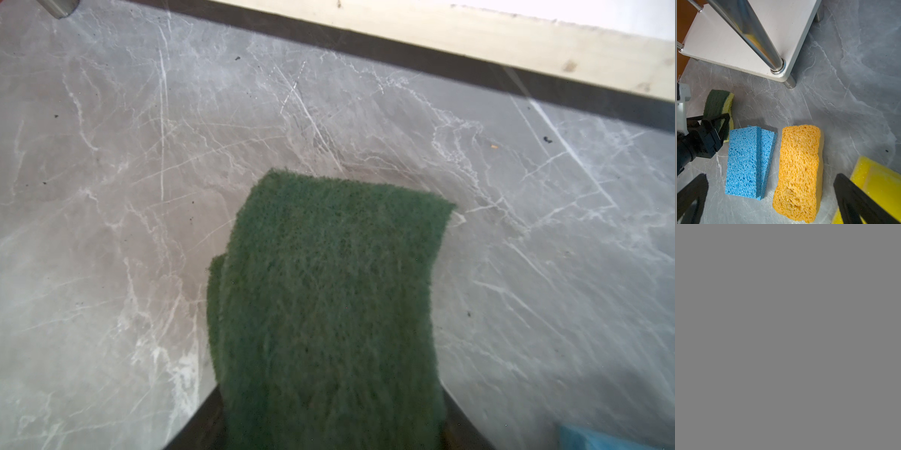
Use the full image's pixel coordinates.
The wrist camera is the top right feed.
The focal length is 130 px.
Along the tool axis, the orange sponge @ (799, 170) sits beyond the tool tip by 4.9 centimetres.
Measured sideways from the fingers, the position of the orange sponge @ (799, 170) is 3.6 centimetres to the right.
